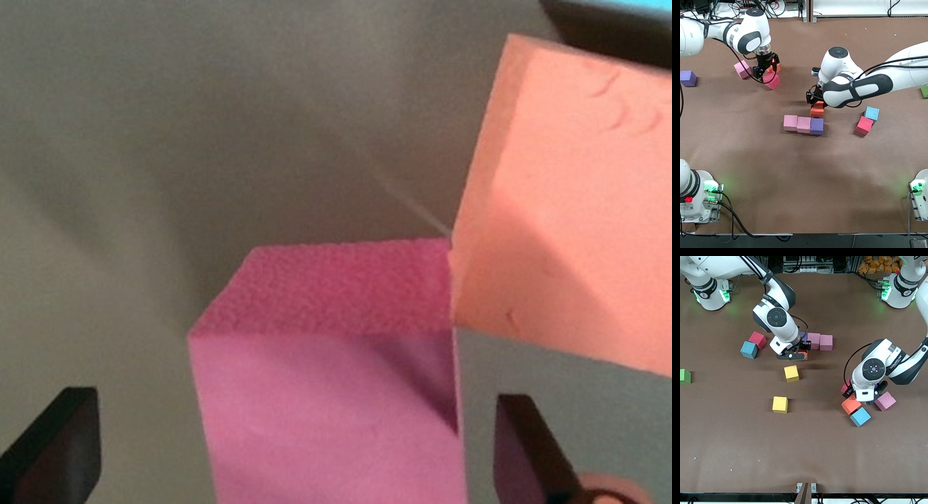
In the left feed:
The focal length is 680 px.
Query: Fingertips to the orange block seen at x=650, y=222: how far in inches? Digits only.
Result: 3.7
